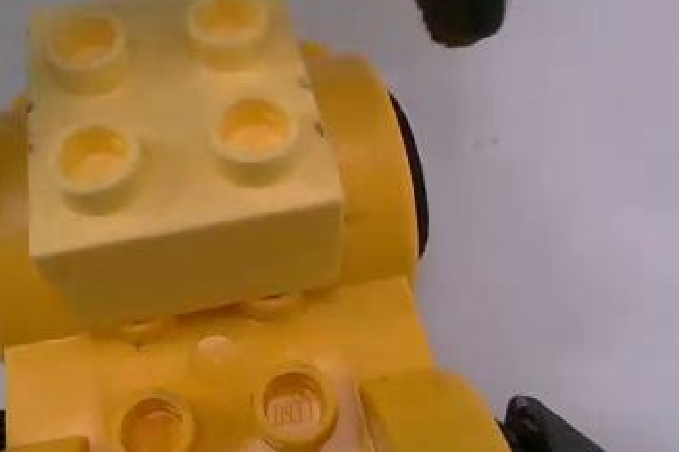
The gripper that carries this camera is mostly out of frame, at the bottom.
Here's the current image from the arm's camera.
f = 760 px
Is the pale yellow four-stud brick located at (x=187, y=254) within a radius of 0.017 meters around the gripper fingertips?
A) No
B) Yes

A) No

